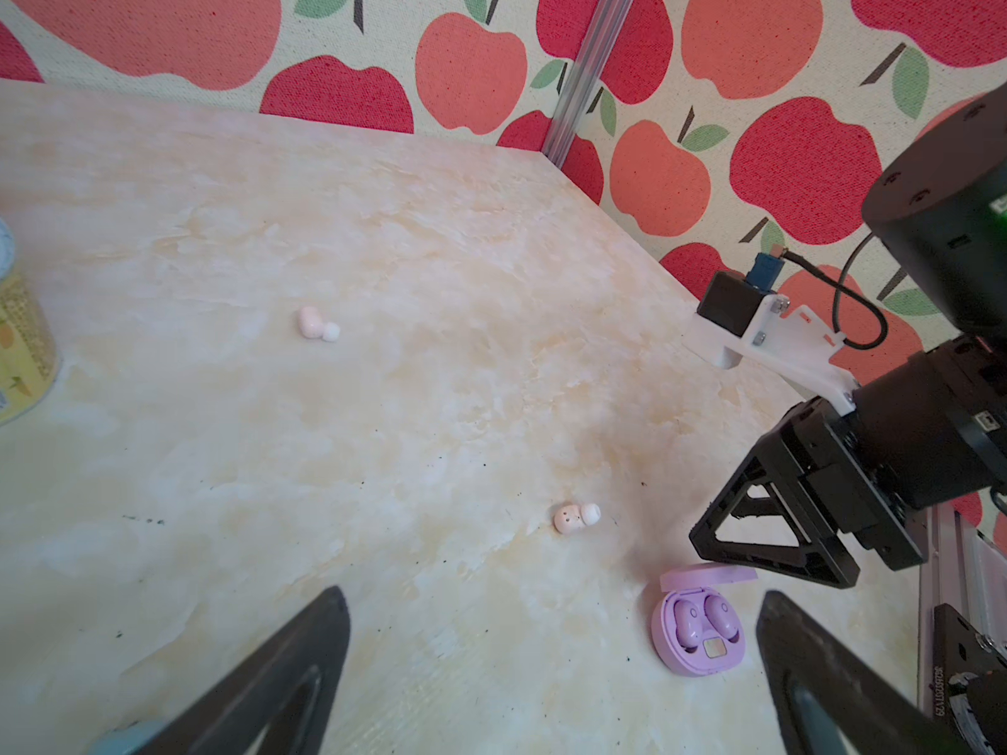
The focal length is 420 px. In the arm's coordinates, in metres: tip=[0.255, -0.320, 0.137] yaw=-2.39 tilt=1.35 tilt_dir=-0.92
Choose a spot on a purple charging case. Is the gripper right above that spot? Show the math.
Purple charging case: at (701, 630)
Going straight down, the gripper lands at: (417, 731)
Gap right in the image ~ 0.139 m
Gap up in the image ~ 0.049 m
Image right, in the arm's axes = (cos(yaw), sin(yaw)) = (cos(-2.39), sin(-2.39)) = (-0.731, -0.683)
Image up, in the arm's axes = (-sin(yaw), cos(yaw)) = (0.683, -0.731)
Move = gap right * image right + gap up * image up = 0.139 * (-0.731, -0.683) + 0.049 * (0.683, -0.731) = (-0.068, -0.131) m
Target = tip + move = (0.255, -0.320) + (-0.068, -0.131) = (0.187, -0.451) m
Distance to move = sqrt((-0.068)**2 + (-0.131)**2) = 0.148 m
Lined up (within 0.02 m)? 0.148 >= 0.02, so no
